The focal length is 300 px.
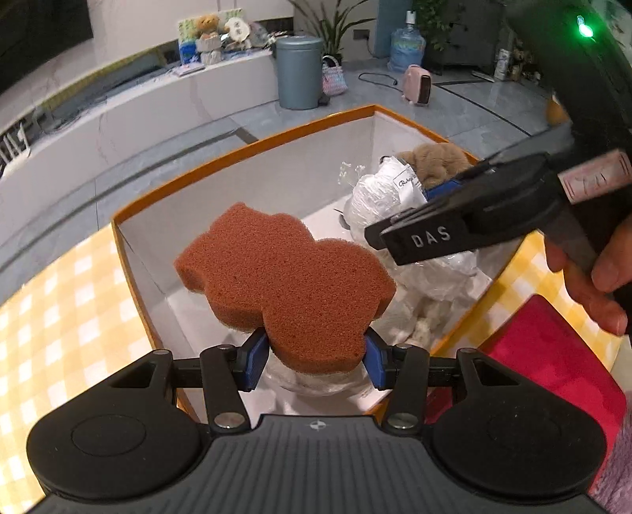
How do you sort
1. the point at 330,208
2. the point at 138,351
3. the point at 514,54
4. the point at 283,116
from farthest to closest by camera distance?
the point at 514,54 → the point at 283,116 → the point at 330,208 → the point at 138,351

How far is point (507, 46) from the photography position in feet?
7.645

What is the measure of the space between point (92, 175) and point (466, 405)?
164.0 centimetres

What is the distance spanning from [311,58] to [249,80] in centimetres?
35.8

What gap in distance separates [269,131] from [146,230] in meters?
1.235

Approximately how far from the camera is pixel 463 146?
4.003ft

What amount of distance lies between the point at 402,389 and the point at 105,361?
0.275m

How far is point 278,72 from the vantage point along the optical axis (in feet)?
4.295

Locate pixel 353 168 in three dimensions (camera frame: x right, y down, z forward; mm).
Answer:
(43, -111, 328)

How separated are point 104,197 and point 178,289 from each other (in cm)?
115.9

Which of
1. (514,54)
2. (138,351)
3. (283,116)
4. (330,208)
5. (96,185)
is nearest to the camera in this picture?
(138,351)

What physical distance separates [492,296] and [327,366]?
0.234 metres

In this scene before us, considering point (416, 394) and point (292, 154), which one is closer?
point (416, 394)

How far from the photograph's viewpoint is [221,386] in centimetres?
7.5

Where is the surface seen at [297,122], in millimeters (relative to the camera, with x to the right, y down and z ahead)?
(-90, -700, 1331)

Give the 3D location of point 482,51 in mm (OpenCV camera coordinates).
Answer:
(1701, -2167, 2039)

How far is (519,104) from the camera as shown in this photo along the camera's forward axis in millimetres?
1818

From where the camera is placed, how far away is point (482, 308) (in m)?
0.261

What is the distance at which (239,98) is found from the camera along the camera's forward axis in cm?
137.1

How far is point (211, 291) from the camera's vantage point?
0.416 ft

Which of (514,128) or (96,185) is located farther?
(514,128)

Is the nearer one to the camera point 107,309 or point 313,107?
point 107,309

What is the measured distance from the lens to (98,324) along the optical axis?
0.241 metres
